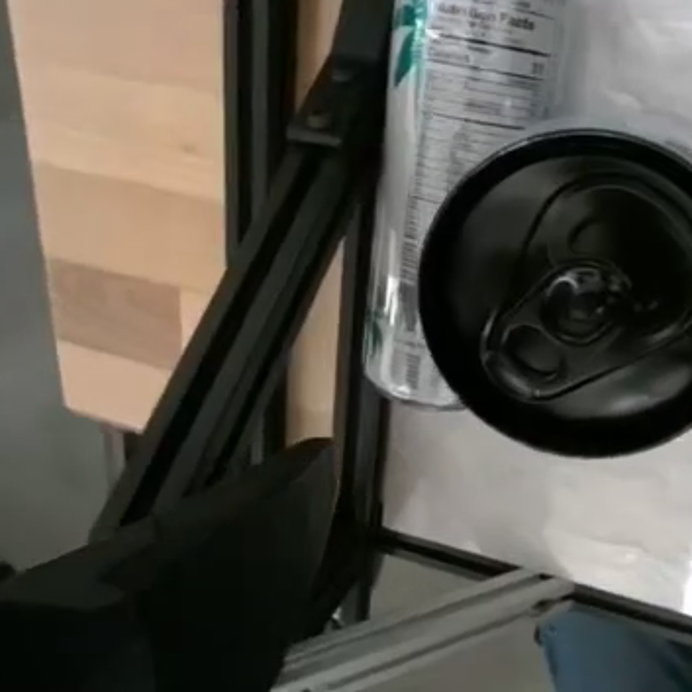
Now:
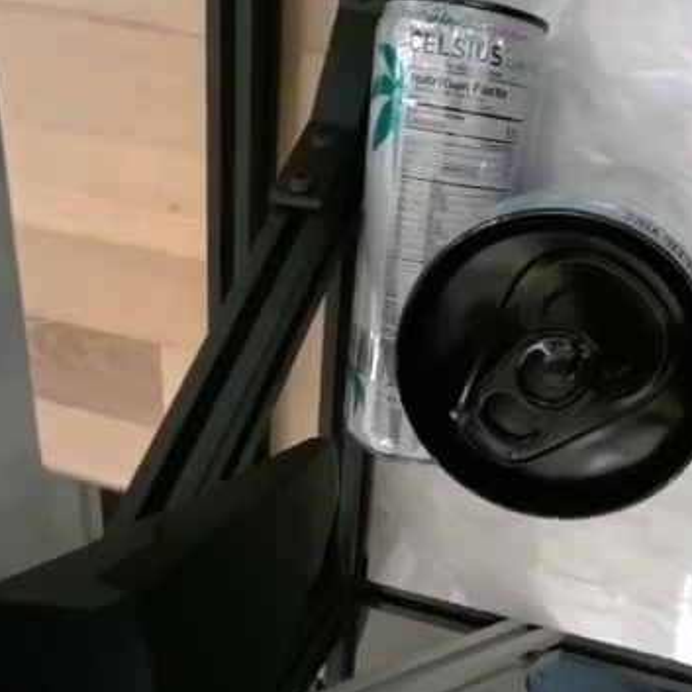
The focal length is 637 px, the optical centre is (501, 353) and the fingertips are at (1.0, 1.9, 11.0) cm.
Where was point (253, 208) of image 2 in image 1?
[271, 150]
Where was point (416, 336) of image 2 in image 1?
[440, 266]
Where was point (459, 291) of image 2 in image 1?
[485, 218]
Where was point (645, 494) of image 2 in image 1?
[670, 436]
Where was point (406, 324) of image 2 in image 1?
[428, 257]
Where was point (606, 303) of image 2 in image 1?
[639, 232]
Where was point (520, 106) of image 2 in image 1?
[548, 40]
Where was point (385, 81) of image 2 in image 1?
[407, 11]
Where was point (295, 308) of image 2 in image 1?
[312, 249]
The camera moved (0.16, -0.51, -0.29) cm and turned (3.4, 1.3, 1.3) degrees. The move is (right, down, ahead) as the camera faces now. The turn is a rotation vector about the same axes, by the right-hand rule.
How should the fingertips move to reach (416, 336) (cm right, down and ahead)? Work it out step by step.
Same point in image 1: (440, 266)
Lens distortion: small
Corrected for the turn = (440, 266) rotated by (-3.4, -1.3, -1.3) degrees = (424, 306)
Disparity in y = 306 - 336 = -30 px
Pixels from centre = 306 - 353 = -47 px
Depth = (focal length × move down - pixels from centre × move ahead) / disparity = (637 × (-0.51) - (-47) × (-0.29)) / (-30) = (-324.87 - 13.63) / (-30) = -338.5 / (-30) = 11.3 cm
Right of the camera = (x - centre x) × depth / focal length = (416 - 501) × 11.3 / 637 = -1.5 cm
Down from the camera = (y - centre y) × depth / focal length = (336 - 353) × 11.3 / 637 = -0.3 cm
From the fingertips = (right, down, depth) - fingertips = (-1.5, -0.3, 11.3) - (1.0, 1.9, 11.0) = (-2.5, -2.2, 0.3) cm
Would closing now pinch that exact spot? no
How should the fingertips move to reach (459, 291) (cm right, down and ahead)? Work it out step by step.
Same point in image 1: (485, 218)
Lens distortion: small
Corrected for the turn = (485, 218) rotated by (-3.4, -1.3, -1.3) degrees = (468, 258)
Disparity in y = 258 - 291 = -33 px
Pixels from centre = 258 - 353 = -95 px
Depth = (focal length × move down - pixels from centre × move ahead) / disparity = (637 × (-0.51) - (-95) × (-0.29)) / (-33) = (-324.87 - 27.55) / (-33) = -352.42 / (-33) = 10.7 cm
Right of the camera = (x - centre x) × depth / focal length = (459 - 501) × 10.7 / 637 = -0.7 cm
Down from the camera = (y - centre y) × depth / focal length = (291 - 353) × 10.7 / 637 = -1.0 cm
From the fingertips = (right, down, depth) - fingertips = (-0.7, -1.0, 10.7) - (1.0, 1.9, 11.0) = (-1.7, -2.9, -0.3) cm
Would closing now pinch that exact spot? no
